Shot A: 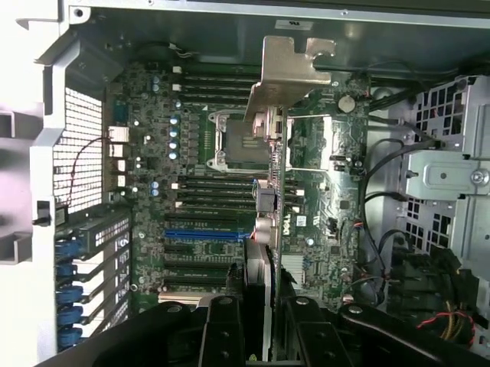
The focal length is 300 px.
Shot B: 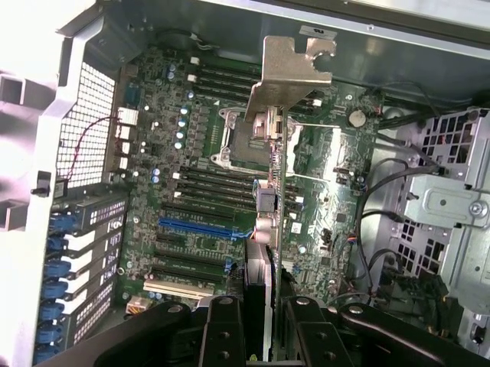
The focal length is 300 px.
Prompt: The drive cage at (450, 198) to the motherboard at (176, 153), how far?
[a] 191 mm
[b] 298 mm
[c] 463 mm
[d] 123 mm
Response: b

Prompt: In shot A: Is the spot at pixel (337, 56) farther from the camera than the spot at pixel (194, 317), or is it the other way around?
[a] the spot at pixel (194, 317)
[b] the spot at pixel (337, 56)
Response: b

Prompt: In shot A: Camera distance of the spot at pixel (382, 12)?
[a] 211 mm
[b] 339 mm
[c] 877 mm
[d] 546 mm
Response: a

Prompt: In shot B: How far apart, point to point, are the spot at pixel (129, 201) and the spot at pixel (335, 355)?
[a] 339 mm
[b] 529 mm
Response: a

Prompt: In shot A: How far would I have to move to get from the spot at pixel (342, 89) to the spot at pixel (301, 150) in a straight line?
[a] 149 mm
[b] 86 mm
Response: b

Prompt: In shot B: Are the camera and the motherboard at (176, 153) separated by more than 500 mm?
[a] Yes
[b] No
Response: b

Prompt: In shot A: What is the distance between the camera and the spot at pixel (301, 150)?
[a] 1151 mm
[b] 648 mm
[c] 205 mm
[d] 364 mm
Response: d

